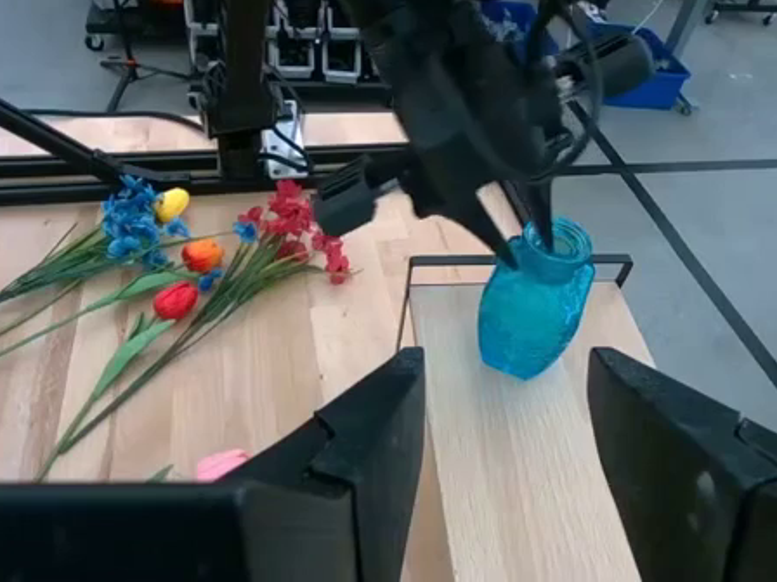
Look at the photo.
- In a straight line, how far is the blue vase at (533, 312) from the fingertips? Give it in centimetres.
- 26.8 centimetres
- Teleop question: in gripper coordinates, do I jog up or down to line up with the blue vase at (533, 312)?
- down
